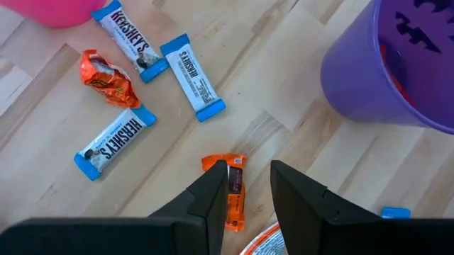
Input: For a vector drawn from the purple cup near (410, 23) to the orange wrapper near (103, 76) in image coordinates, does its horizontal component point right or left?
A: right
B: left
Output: B: left
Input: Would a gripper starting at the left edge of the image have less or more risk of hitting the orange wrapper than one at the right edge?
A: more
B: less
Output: A: more
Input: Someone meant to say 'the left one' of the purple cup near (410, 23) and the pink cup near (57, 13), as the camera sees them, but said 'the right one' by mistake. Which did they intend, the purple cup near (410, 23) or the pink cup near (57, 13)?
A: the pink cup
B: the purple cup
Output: A: the pink cup
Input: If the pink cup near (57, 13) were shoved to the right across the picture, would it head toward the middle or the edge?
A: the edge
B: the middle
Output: B: the middle
